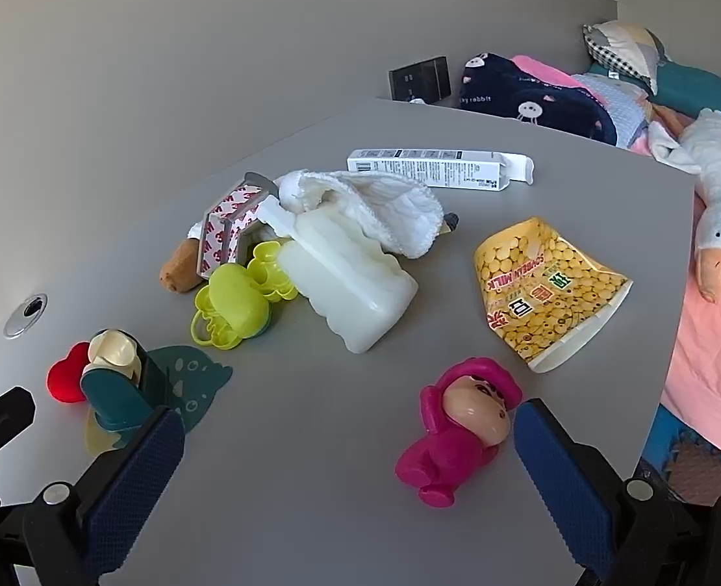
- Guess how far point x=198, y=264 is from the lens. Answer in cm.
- 27 cm.
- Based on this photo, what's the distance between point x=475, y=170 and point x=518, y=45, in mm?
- 874 mm.
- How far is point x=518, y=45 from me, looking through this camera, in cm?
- 89 cm.
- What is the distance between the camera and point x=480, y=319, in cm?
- 23 cm.
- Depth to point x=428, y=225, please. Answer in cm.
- 24 cm.
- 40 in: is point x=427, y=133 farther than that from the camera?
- No.
